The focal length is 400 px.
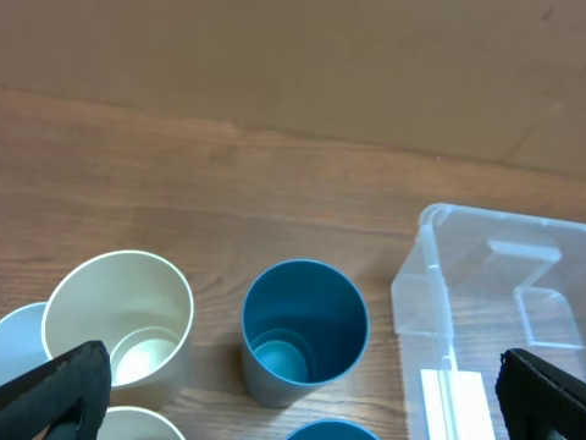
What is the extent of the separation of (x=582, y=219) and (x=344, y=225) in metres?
0.397

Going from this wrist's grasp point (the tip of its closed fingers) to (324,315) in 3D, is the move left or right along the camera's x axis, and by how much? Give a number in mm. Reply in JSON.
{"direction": "right", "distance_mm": 26}

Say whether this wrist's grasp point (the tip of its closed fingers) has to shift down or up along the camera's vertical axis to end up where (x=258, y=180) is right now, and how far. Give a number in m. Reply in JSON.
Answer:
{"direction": "up", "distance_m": 0.088}

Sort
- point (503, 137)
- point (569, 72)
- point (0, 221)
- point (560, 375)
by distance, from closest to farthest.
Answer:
point (560, 375), point (0, 221), point (569, 72), point (503, 137)

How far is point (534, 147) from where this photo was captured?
609 millimetres

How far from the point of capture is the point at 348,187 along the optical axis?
1.855 ft

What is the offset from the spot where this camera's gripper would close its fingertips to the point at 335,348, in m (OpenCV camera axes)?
(0.034, 0.078, 0.249)

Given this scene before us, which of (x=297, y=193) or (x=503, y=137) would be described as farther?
(x=503, y=137)

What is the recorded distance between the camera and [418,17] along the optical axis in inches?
17.84

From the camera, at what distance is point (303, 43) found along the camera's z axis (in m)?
0.489

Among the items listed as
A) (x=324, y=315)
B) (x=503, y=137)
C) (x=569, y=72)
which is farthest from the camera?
(x=503, y=137)

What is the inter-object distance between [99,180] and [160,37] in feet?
0.637

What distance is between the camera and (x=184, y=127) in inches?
22.90

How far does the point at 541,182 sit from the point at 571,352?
286 mm

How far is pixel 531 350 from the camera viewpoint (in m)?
0.468

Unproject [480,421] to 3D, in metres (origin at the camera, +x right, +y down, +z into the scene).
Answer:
(0.199, 0.214, 0.410)

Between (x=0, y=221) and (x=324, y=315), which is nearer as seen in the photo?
(x=324, y=315)

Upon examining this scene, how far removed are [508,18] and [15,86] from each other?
2.149 feet

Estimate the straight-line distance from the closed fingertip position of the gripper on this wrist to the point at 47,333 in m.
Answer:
0.214

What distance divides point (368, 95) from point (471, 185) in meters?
0.219

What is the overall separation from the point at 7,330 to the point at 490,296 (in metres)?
0.510

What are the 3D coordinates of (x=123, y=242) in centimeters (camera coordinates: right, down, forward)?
(-19.6, 2.6, 46.6)

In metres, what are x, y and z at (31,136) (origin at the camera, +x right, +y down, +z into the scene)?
(-0.344, -0.110, 0.530)

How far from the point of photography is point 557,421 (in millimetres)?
72

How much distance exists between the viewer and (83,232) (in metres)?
0.465

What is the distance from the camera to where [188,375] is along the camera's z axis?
1.305ft

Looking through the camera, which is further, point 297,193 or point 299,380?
point 297,193
